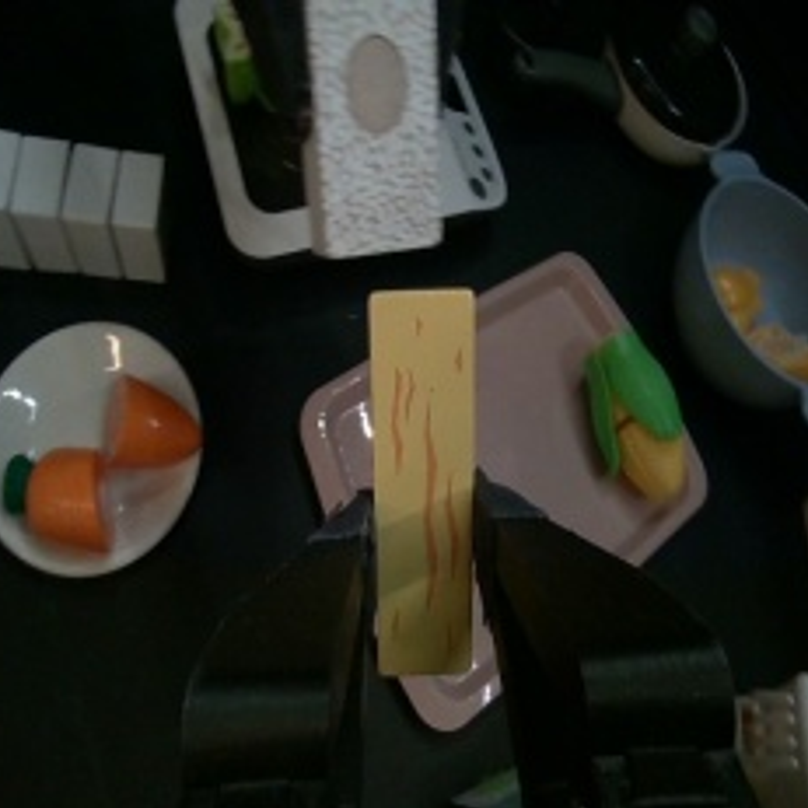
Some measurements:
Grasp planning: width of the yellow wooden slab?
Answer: approximately 2.3 centimetres
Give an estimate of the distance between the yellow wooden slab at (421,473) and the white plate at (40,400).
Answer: approximately 24.9 centimetres
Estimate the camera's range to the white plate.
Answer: approximately 28.5 centimetres
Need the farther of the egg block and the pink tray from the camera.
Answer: the pink tray
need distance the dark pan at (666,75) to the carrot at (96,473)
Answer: approximately 47.3 centimetres
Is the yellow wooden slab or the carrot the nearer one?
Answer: the yellow wooden slab
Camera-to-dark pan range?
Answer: approximately 44.6 centimetres
